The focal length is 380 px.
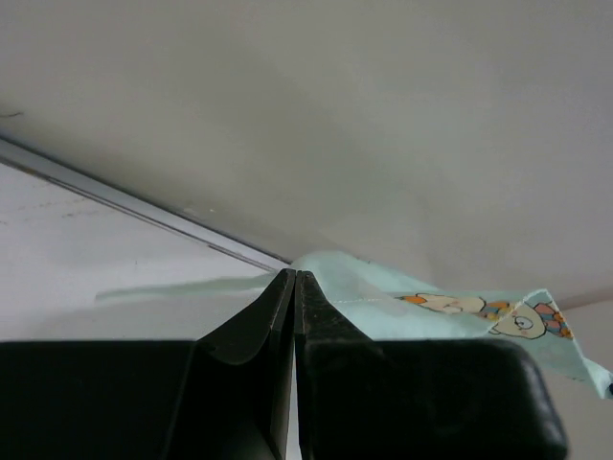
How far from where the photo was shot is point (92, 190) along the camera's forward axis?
1.571 feet

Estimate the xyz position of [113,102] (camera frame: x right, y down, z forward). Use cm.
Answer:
(-20.2, -13.8, 38.4)

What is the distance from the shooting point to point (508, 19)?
0.958 feet

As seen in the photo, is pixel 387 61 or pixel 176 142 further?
pixel 176 142

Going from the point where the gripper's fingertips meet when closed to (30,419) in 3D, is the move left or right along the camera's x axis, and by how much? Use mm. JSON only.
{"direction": "left", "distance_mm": 17}

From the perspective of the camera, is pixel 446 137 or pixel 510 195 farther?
pixel 510 195

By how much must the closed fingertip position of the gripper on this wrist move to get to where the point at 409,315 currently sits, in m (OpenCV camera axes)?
(0.069, 0.035, 0.087)

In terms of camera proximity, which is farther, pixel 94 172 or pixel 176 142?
pixel 94 172

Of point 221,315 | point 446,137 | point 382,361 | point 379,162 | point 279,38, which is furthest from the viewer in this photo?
point 221,315

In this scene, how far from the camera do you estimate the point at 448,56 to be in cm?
32.2

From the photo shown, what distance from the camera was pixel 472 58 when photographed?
0.323 meters

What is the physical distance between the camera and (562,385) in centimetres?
80.6

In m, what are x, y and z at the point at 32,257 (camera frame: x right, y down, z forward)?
(-0.305, 0.024, 0.408)

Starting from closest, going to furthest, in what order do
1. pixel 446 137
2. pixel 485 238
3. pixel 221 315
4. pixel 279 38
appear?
pixel 279 38 < pixel 446 137 < pixel 221 315 < pixel 485 238

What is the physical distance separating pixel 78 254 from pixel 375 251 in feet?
1.449

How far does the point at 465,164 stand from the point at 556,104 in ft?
0.350

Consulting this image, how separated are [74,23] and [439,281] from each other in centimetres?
69.1

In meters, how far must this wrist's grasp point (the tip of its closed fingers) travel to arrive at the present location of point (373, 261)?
0.546

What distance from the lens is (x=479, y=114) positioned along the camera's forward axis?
0.375 meters

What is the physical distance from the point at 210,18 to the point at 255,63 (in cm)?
5.2

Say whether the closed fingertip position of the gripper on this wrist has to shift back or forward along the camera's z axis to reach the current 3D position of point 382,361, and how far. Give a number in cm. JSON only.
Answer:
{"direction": "back", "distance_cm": 11.7}

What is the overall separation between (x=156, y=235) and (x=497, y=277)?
618 millimetres

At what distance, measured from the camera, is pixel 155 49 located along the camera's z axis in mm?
329

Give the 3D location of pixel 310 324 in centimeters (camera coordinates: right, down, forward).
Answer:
(0.0, 2.1, 8.8)

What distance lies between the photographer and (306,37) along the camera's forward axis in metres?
0.313

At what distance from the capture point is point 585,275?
0.702 metres

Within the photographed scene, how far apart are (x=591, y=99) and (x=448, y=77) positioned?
142mm
